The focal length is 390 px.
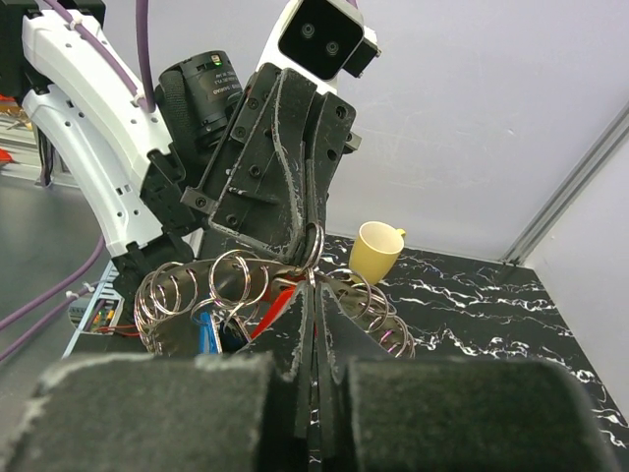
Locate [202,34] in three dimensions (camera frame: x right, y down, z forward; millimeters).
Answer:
(-181, -322, 598)

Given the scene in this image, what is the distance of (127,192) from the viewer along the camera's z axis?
1.457 feet

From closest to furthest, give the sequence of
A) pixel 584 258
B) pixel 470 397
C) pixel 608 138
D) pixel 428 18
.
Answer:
pixel 470 397 → pixel 428 18 → pixel 608 138 → pixel 584 258

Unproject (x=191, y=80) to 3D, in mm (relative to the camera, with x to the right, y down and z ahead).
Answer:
(-91, -115, 274)

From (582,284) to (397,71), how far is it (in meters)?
0.558

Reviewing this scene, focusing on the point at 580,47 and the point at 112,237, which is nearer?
the point at 112,237

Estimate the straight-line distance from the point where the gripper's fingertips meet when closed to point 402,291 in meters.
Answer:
0.610

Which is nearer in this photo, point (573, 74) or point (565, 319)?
point (573, 74)

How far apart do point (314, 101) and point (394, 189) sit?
608 mm

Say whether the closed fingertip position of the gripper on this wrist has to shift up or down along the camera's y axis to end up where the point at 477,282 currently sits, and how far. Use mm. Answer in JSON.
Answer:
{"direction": "down", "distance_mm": 70}

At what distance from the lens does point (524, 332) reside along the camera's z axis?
0.734m

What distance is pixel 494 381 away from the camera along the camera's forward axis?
0.108ft

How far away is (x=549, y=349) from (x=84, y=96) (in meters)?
0.821

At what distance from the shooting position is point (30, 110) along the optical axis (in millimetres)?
408

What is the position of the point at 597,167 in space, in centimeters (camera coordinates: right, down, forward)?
(55.2, -14.4, 75.4)

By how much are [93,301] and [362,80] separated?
1.805ft

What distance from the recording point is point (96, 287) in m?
0.573

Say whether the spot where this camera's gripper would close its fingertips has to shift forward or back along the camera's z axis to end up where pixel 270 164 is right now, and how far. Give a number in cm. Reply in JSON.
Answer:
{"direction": "forward", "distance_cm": 6.8}

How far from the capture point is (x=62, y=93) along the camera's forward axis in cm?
40.5

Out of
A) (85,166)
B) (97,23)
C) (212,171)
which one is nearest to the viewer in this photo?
(212,171)

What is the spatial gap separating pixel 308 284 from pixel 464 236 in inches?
33.15

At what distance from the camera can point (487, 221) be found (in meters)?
0.874

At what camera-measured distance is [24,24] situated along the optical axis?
34.2cm

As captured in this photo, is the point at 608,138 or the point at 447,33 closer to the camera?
the point at 447,33

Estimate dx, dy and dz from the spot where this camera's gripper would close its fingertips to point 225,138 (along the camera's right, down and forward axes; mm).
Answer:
(-52, -79, 75)

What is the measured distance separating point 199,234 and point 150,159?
15.10 inches

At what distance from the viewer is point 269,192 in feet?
0.691
